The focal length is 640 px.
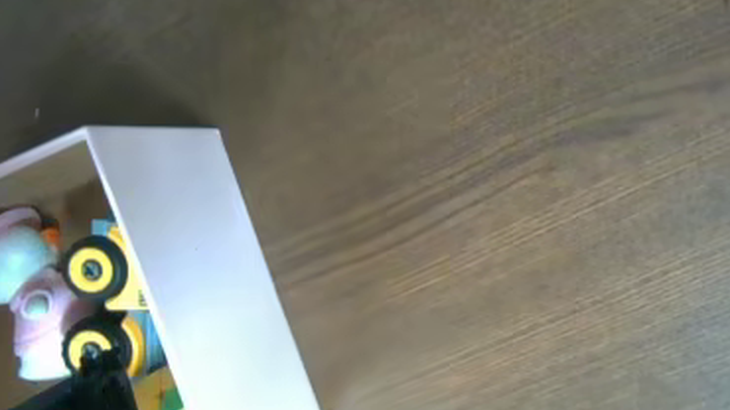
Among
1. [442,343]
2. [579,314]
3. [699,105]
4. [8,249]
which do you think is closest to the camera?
[699,105]

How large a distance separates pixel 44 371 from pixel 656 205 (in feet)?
1.14

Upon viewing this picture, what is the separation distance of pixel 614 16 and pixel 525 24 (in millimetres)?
46

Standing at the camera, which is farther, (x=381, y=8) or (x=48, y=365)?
(x=48, y=365)

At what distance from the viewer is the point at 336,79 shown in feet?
1.19

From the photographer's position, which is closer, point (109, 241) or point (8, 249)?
point (109, 241)

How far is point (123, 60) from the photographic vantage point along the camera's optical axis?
1.338 ft

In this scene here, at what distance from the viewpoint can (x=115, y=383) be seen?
0.10 m

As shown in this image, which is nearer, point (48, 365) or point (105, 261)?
point (105, 261)

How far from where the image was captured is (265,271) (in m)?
0.39

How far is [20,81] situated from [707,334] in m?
0.44

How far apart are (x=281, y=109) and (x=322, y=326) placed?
12.7cm

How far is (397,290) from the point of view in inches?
14.25

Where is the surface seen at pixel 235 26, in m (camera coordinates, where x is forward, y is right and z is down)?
(0.381, -0.075, -0.105)

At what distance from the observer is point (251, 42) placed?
378 millimetres

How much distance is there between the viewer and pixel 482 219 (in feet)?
1.12

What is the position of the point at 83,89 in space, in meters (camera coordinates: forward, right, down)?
(0.419, -0.174, -0.073)

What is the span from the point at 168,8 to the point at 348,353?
23.1 cm

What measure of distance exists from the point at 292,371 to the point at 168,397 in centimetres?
7.0

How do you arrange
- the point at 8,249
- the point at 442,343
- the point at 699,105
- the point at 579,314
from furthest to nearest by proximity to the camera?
1. the point at 8,249
2. the point at 442,343
3. the point at 579,314
4. the point at 699,105

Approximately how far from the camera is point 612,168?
317mm

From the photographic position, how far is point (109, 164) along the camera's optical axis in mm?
303

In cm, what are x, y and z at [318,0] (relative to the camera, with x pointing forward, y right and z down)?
(36.2, -2.5, -11.6)
